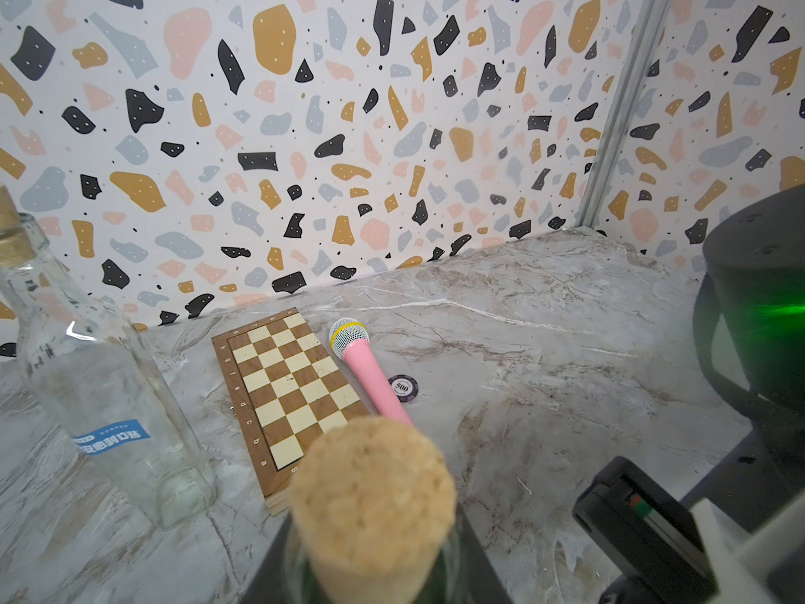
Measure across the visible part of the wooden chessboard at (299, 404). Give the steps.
Real size ≈ 12.1 cm
Edges: (240, 427), (351, 386)
Size in the image = √((351 − 240)² + (427 − 386)²) = 118 px
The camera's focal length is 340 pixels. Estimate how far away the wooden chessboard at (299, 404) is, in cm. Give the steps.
Depth = focal length × real size / size in the image = 340 × 12.1 / 118 = 34.9 cm
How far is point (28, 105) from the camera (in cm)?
37.2
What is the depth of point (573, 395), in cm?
39.9
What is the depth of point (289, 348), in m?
0.430
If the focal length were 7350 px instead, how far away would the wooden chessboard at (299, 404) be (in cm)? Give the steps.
Depth = focal length × real size / size in the image = 7350 × 12.1 / 118 = 753.7 cm
